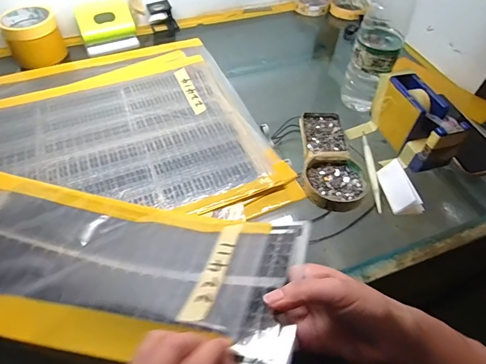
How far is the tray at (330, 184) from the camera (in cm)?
45.1
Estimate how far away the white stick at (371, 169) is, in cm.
47.5
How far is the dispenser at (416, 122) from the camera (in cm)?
47.9
